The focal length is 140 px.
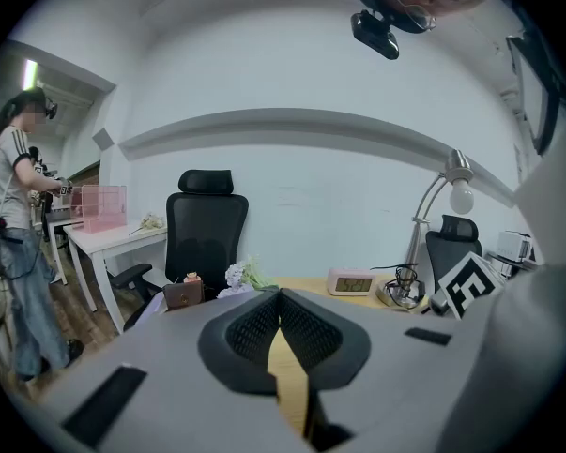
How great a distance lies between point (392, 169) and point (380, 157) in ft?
0.364

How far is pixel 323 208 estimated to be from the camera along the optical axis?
812 millimetres

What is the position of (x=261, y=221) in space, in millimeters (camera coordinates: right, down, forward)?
(-133, -29, 861)

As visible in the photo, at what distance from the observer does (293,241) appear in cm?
86.5

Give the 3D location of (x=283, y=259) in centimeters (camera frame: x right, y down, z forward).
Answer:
(0.6, 21.0, 89.0)

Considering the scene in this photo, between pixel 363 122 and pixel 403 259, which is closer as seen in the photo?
pixel 363 122

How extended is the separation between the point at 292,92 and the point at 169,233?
41.47 inches

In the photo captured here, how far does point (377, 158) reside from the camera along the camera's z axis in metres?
0.723

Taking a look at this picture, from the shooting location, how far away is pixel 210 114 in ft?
2.053

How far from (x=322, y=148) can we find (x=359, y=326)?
883 millimetres

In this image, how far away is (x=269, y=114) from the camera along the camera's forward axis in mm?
658

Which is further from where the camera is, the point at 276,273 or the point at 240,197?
the point at 276,273

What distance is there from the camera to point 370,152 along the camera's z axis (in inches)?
28.39

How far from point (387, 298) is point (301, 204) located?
62.5cm

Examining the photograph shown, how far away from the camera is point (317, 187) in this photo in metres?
0.794

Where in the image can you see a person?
(16,229)

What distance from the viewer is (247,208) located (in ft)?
2.629
